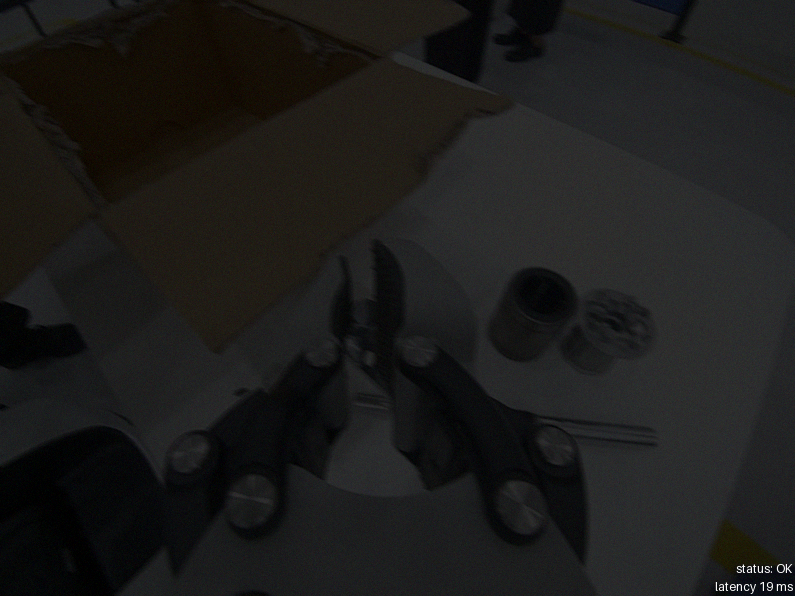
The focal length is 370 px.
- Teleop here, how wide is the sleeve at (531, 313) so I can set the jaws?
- About 4.9 cm
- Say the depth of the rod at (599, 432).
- About 26.3 cm
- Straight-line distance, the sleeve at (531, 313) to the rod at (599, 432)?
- About 10.6 cm
